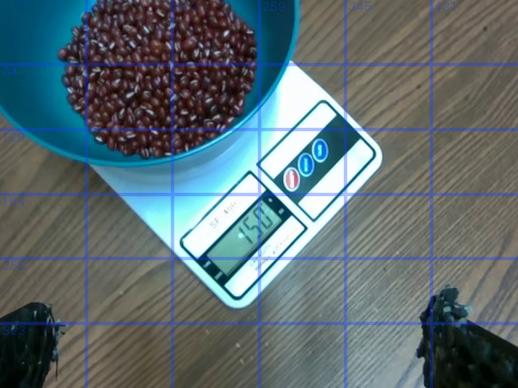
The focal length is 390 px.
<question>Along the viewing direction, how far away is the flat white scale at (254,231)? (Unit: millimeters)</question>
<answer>approx. 259 mm</answer>
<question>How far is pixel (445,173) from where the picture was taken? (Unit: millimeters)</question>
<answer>approx. 291 mm</answer>
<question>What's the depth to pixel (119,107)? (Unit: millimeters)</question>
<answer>approx. 232 mm</answer>
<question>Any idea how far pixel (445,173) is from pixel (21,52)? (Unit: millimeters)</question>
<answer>approx. 294 mm</answer>
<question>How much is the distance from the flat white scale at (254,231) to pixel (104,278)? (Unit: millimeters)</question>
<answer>approx. 110 mm</answer>
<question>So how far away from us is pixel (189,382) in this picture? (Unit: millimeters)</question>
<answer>approx. 257 mm</answer>
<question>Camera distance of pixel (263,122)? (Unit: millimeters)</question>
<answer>approx. 265 mm</answer>
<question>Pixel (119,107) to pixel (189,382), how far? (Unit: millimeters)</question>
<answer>approx. 185 mm</answer>
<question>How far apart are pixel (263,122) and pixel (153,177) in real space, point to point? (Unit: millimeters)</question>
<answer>approx. 83 mm</answer>
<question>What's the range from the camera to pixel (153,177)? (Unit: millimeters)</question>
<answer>approx. 254 mm</answer>
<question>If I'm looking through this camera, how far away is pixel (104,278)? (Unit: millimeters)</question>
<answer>approx. 265 mm</answer>
